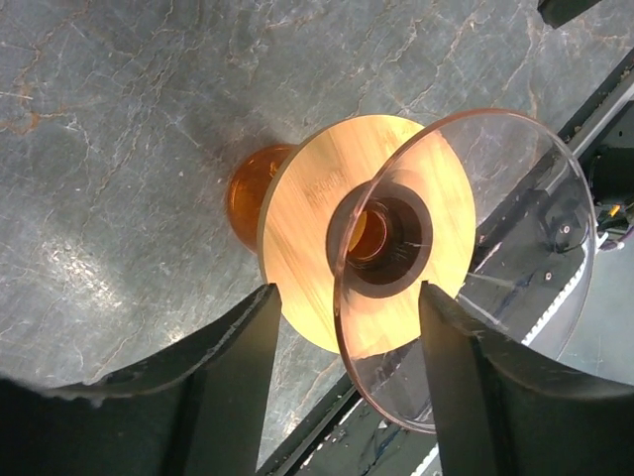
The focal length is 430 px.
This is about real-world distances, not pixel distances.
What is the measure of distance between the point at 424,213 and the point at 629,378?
564 millimetres

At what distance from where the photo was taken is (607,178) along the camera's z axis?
43.0 centimetres

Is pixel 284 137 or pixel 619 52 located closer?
pixel 284 137

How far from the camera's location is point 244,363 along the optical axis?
10.2 centimetres

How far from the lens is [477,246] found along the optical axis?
229 millimetres

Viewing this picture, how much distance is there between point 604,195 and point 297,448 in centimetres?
40.9

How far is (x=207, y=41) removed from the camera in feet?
0.975

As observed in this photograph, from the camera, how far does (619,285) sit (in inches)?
20.51

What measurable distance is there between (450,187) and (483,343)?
14.3 cm

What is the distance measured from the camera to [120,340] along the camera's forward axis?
0.309m

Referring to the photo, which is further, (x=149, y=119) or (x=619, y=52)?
(x=619, y=52)

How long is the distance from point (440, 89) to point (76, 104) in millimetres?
279

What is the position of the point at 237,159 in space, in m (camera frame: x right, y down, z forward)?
(-0.057, -0.057, 0.318)

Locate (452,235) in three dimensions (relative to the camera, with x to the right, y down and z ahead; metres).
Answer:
(0.073, -0.001, 0.225)

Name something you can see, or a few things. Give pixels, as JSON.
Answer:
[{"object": "dripper", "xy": [491, 248]}]

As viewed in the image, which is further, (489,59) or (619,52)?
(619,52)

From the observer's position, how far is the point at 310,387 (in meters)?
0.374

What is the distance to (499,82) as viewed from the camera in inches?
15.58
